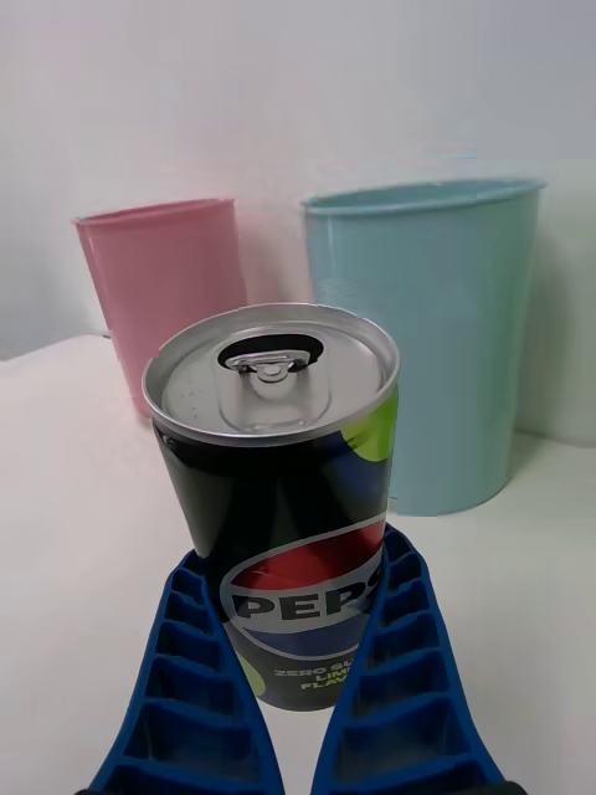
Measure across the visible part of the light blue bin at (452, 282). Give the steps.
Real size ≈ 26.1 cm
Opposite edges: (423, 184), (447, 511)
Size in pixels = √((447 - 423)² + (511 - 184)²) = 328 px
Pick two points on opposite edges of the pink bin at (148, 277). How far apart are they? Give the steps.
Real size ≈ 14.2 cm
Opposite edges: (106, 319), (241, 277)
Size in pixels = √((241 - 106)² + (319 - 277)²) = 141 px
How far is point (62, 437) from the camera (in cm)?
54.9
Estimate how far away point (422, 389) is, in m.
0.320
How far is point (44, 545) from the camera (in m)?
0.386
